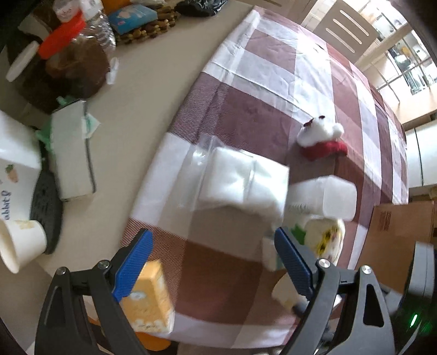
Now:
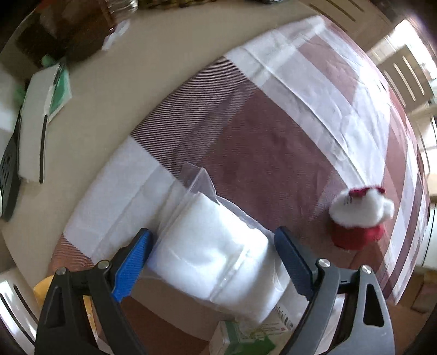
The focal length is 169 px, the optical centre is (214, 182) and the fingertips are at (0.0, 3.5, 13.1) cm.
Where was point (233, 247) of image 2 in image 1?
[245, 168]
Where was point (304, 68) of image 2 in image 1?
[253, 60]
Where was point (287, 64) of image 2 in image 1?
[241, 62]
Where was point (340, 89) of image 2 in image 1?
[282, 65]
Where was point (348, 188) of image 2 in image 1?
[303, 124]
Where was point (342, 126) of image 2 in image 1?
[289, 90]
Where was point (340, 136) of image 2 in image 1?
[290, 97]
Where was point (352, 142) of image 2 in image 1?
[300, 98]
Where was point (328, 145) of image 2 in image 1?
[283, 105]
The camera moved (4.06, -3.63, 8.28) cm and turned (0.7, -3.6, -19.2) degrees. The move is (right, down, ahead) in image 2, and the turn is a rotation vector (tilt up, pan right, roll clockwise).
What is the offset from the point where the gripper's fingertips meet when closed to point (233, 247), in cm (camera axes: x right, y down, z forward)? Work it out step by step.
Match in image 1: (245, 168)
Lens distortion: small
With the camera's turn undone = (245, 168) rotated by (-0.7, 3.6, 19.2) degrees = (258, 183)
Shift in y = 183 - 247 = -64 px
Pixels from centre = 183 - 182 = 1 px
Depth = (focal length * move down - pixels from centre * move ahead) / shift = (169 * (-3.63) - 1 * 8.28) / (-64) = (-613.47 - 8.28) / (-64) = -621.75 / (-64) = 9.7 cm
Right of the camera ~ 1.1 cm
Down from the camera ~ 4.0 cm
Offset = (right, down, depth) - fingertips = (1.1, 4.0, 9.7) - (0.0, 3.5, 13.1) = (1.1, 0.5, -3.4) cm
Is that point where the fingertips would close? maybe
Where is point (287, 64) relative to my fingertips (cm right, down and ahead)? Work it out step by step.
Match in image 1: (241, 62)
Lens distortion: large, but it mostly cancels out here
With the camera's turn undone = (241, 62) rotated by (-0.7, 3.6, 19.2) degrees = (290, 80)
Shift in y = 80 - 64 = 16 px
Pixels from centre = 80 - 182 = -102 px
Depth = (focal length * move down - pixels from centre * move ahead) / shift = (169 * (-3.63) - (-102) * 8.28) / 16 = (-613.47 - (-844.56)) / 16 = 231.09 / 16 = 14.4 cm
Right of the camera ~ 8.2 cm
Down from the camera ~ -13.4 cm
Offset = (right, down, depth) - fingertips = (8.2, -13.4, 14.4) - (0.0, 3.5, 13.1) = (8.2, -16.9, 1.3) cm
Is that point where the fingertips would close? no
